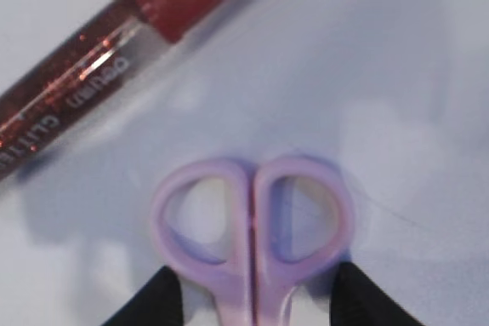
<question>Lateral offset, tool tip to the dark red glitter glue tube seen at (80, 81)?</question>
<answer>Left by 3.7 centimetres</answer>
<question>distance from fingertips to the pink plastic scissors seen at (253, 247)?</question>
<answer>1.3 centimetres</answer>
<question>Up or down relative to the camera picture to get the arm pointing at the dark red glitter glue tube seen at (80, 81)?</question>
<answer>Up</answer>
